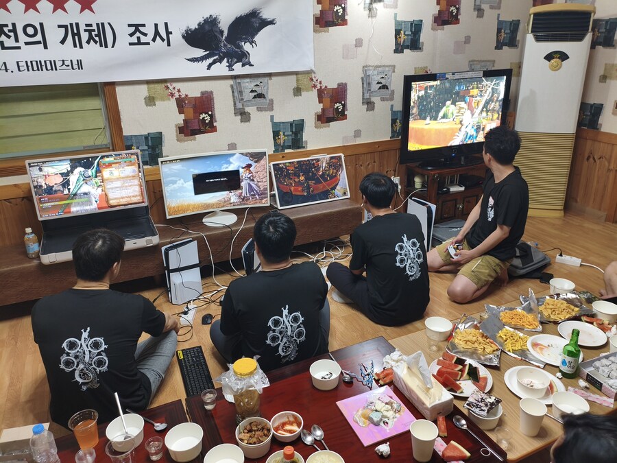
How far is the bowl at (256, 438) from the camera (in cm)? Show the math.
Opposite edges: (254, 417), (253, 459)
Actual span across the line of sight ≈ 14.3 cm
Span in the image = √((254 - 253)² + (459 - 417)²) = 42 px
Focal length ≈ 460 px
Depth = focal length × actual span / span in the image = 460 × 14.3 / 42 = 156.6 cm
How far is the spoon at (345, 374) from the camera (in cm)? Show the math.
Opposite edges: (327, 353), (354, 379)
Actual span across the line of sight ≈ 15.3 cm
Span in the image = √((354 - 327)² + (379 - 353)²) = 37 px
Depth = focal length × actual span / span in the image = 460 × 15.3 / 37 = 190.2 cm
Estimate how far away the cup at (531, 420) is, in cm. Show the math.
Opposite edges: (533, 398), (533, 437)
Actual span across the line of sight ≈ 14.0 cm
Span in the image = 437 - 398 = 39 px
Depth = focal length × actual span / span in the image = 460 × 14.0 / 39 = 165.1 cm
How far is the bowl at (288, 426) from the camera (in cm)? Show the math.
Opposite edges: (270, 424), (303, 424)
Actual span across the line of sight ≈ 11.1 cm
Span in the image = 303 - 270 = 33 px
Depth = focal length × actual span / span in the image = 460 × 11.1 / 33 = 154.7 cm
